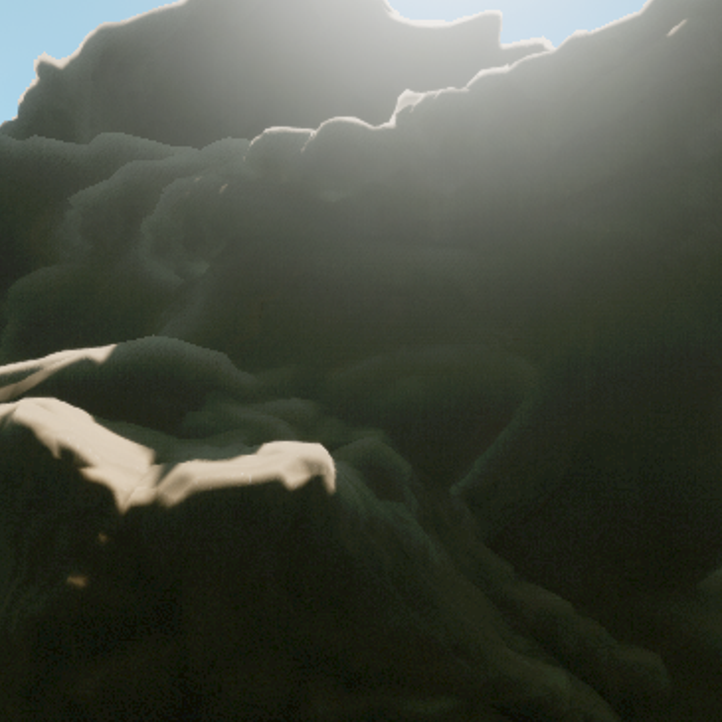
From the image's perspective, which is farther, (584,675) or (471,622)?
(584,675)

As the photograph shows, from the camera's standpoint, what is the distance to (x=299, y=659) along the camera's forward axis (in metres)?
7.04

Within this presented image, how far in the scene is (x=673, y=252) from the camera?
14.6 m

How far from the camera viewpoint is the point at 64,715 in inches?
268

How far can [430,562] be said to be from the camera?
9.19m

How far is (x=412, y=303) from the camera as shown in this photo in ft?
49.1

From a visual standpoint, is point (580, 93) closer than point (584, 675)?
No

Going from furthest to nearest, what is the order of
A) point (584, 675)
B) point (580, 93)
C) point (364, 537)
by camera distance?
point (580, 93)
point (584, 675)
point (364, 537)

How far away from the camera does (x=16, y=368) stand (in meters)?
11.4

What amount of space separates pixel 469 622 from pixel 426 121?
14286 mm

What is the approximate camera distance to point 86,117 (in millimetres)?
51135

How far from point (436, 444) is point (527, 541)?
9.42 feet

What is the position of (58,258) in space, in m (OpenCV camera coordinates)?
(-11.74, -4.11, 26.70)

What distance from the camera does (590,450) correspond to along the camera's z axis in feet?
43.0

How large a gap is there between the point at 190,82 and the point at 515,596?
42152mm

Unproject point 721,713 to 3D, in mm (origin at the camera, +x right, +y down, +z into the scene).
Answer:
(6301, 6147, 10473)

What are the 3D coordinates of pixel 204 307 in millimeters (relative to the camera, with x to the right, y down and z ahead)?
(-3736, -1335, 16185)

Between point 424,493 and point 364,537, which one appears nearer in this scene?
point 364,537

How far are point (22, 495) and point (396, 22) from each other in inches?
1905

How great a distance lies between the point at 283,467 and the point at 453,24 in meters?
49.2

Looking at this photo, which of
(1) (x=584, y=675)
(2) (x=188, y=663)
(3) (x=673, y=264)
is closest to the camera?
(2) (x=188, y=663)

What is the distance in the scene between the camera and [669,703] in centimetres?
1058

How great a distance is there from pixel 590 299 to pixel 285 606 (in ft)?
35.1
